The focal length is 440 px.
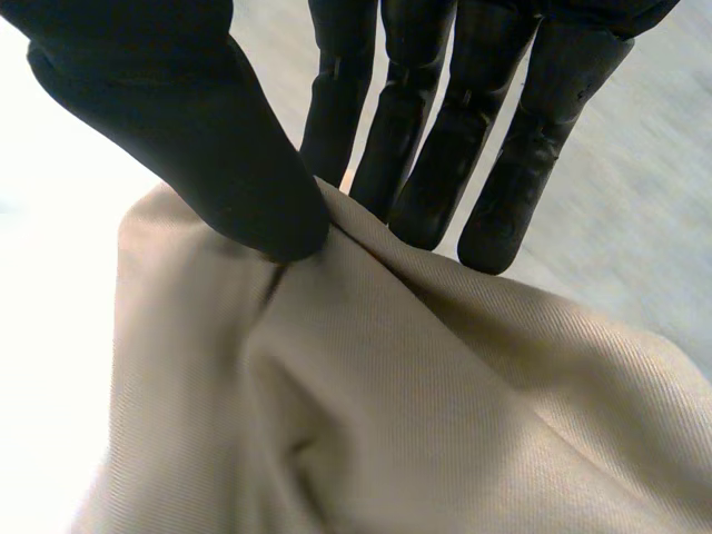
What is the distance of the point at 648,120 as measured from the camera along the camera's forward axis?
0.468m

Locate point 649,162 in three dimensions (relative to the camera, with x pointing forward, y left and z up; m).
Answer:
(0.470, -0.321, 0.109)

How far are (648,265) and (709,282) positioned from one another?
0.055 meters

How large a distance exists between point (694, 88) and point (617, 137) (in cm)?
7.8

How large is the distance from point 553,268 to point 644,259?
94mm

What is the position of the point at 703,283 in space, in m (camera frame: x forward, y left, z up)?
(0.451, -0.366, -0.021)

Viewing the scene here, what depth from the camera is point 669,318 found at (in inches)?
18.46

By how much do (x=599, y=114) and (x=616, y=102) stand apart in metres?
0.020

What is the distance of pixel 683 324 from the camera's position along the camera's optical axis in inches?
18.19

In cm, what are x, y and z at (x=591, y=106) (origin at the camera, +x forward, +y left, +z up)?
(49.6, -27.3, 17.9)

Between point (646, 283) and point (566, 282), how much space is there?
0.264 feet

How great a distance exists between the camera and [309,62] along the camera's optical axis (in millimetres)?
702

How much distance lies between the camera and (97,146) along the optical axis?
26.91 inches

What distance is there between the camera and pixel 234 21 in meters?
0.786

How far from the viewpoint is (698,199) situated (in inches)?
17.69

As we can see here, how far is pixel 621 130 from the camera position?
1.580ft

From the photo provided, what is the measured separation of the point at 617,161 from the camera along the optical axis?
1.593 ft

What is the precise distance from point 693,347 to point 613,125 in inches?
10.02
